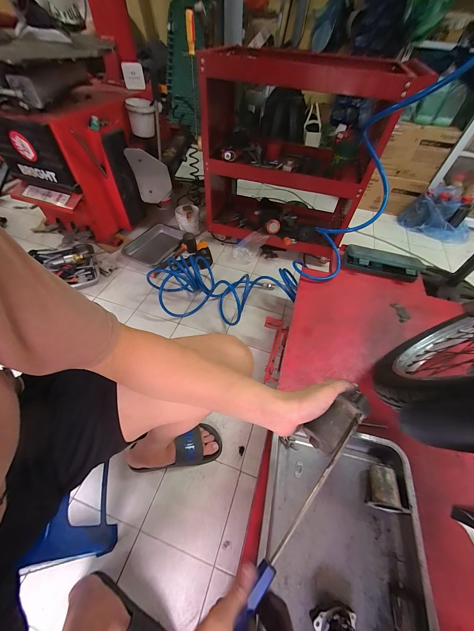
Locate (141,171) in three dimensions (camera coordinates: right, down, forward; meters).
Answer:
(-0.425, -0.637, 1.031)

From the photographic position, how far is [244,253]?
1.21 m

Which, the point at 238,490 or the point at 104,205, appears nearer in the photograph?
the point at 238,490

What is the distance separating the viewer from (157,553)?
56.8 centimetres

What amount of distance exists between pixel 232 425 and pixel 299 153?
128.4 centimetres

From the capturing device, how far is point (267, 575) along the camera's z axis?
10.00 inches

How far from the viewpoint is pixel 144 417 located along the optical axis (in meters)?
0.37

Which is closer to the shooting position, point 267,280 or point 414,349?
point 414,349

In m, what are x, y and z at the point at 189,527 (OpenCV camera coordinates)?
(-0.122, 0.545, 0.600)

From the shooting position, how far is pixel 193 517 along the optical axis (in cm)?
61.1

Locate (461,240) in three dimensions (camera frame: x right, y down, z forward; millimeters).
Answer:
(1366, -455, 1418)

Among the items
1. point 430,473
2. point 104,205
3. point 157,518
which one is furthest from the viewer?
point 104,205

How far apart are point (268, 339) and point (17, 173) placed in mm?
1258

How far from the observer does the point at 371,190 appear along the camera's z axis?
1.52 metres

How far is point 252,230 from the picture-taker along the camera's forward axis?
47.45 inches

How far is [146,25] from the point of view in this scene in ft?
5.67

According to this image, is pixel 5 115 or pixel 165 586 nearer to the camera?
pixel 165 586

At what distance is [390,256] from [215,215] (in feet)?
3.38

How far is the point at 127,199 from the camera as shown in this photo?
1.11 m

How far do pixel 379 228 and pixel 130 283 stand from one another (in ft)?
4.98

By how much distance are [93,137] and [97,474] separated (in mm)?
1165

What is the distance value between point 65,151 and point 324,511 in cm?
137.1

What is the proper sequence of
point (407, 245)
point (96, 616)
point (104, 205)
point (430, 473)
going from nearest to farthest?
1. point (96, 616)
2. point (430, 473)
3. point (104, 205)
4. point (407, 245)
